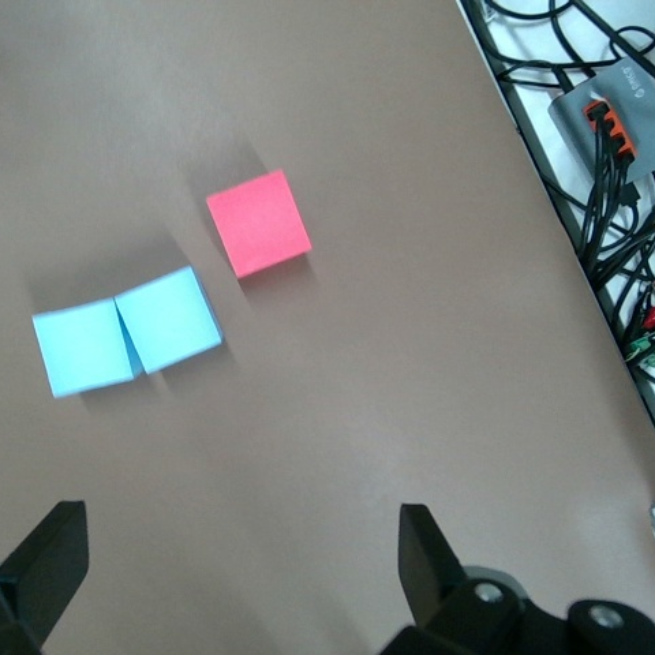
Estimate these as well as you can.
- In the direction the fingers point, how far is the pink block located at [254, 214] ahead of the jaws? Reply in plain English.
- Estimated 23.2 cm.
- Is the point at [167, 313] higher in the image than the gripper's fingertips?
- Yes.
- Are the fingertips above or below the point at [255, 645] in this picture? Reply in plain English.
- In the picture, the fingertips are above the point at [255, 645].
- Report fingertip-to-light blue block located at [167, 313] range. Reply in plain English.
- Something like 24.6 cm.
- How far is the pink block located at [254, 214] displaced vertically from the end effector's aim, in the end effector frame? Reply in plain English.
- Roughly 12.8 cm up.
